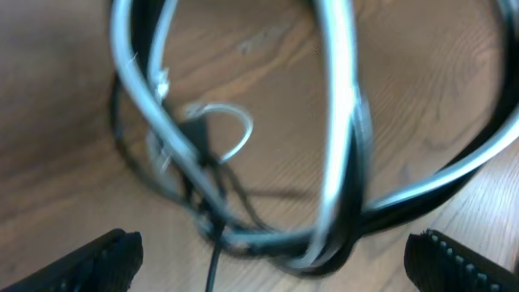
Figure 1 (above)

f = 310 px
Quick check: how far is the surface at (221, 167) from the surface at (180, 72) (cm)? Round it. My estimate is 10 centimeters.
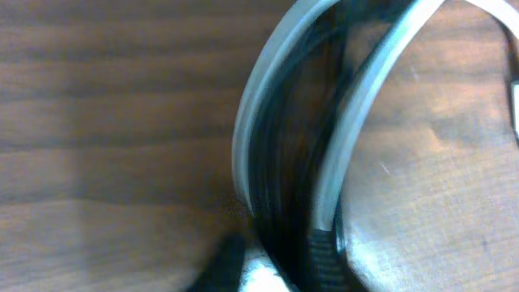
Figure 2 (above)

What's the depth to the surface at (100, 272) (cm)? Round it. The surface at (100, 272) sits about 10 centimeters away.
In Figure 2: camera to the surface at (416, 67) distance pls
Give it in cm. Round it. The surface at (416, 67) sits about 9 centimeters away.
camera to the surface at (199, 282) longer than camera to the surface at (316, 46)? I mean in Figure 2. No
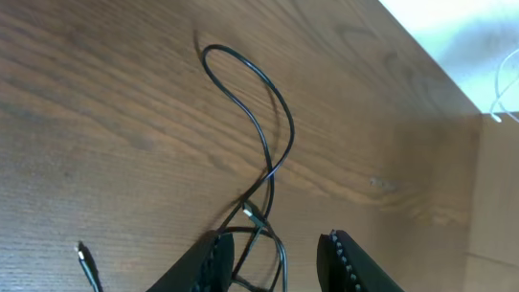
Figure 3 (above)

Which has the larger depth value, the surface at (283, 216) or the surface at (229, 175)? The more distant is the surface at (283, 216).
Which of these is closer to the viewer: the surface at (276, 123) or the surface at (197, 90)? Going with the surface at (197, 90).
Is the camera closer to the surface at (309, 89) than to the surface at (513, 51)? Yes
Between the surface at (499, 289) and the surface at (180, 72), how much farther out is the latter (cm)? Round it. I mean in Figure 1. Looks like 25 centimeters.
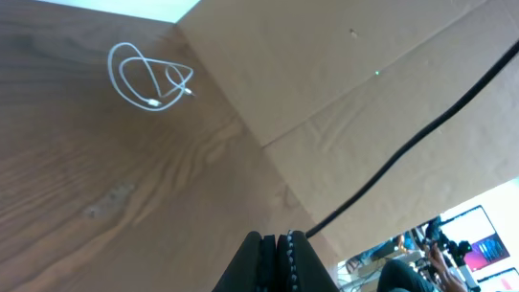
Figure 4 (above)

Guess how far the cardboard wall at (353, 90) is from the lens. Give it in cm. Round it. It's roughly 77 centimeters from the lens.
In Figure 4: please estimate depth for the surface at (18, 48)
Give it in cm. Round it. The camera is 40 centimeters from the surface at (18, 48).
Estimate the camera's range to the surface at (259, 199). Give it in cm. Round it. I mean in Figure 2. Its depth is about 9 centimeters.
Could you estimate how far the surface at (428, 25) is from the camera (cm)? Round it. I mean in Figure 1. Depth: 50 centimeters.
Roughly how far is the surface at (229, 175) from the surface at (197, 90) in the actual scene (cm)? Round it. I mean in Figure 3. They're about 10 centimeters apart.
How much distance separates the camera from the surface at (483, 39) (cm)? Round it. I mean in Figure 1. 55 centimeters from the camera.
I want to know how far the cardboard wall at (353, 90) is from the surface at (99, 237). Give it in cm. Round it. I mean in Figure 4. It's about 63 centimeters.
